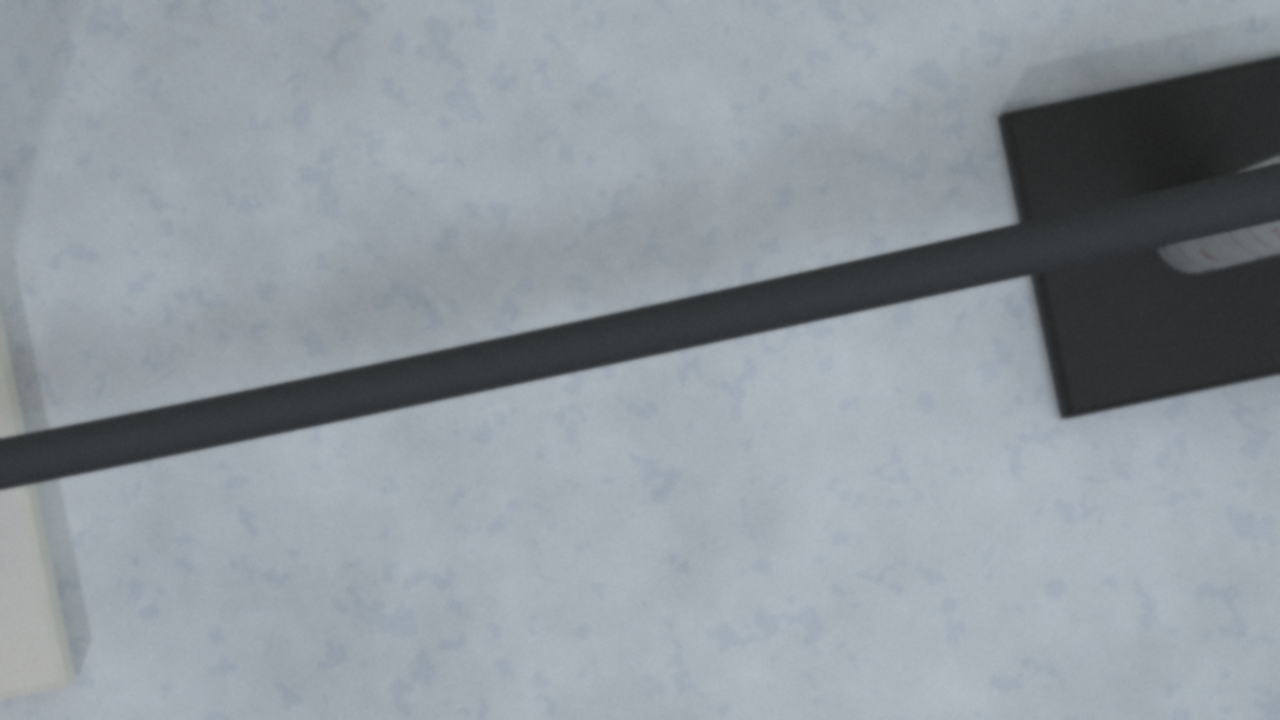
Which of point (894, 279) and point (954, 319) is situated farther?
point (954, 319)

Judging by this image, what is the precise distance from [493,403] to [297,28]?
0.403 feet

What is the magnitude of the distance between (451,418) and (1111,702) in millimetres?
208

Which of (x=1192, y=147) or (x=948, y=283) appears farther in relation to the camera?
(x=1192, y=147)

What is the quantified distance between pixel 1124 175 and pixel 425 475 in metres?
0.22

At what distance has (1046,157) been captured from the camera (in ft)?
2.35

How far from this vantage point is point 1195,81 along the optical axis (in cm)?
71.6

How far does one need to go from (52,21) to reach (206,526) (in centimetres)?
15.3

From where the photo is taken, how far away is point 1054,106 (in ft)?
2.35

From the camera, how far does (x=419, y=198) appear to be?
2.398 feet

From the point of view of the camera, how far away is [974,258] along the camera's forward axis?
54.0 cm

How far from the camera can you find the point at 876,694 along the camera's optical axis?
0.73m

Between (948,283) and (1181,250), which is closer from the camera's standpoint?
(948,283)

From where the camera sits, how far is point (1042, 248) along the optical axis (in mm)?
533

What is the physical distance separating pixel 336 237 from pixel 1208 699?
0.936 ft

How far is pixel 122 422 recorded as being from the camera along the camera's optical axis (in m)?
0.57

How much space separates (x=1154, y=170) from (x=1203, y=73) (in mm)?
31

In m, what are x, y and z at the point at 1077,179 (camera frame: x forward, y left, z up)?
(0.715, -0.124, 0.051)

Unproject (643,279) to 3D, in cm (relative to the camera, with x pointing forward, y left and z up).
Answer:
(73.0, -0.1, 2.3)

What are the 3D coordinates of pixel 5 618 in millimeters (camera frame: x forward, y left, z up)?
(714, 180, -73)

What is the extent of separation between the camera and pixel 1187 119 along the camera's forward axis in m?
0.71
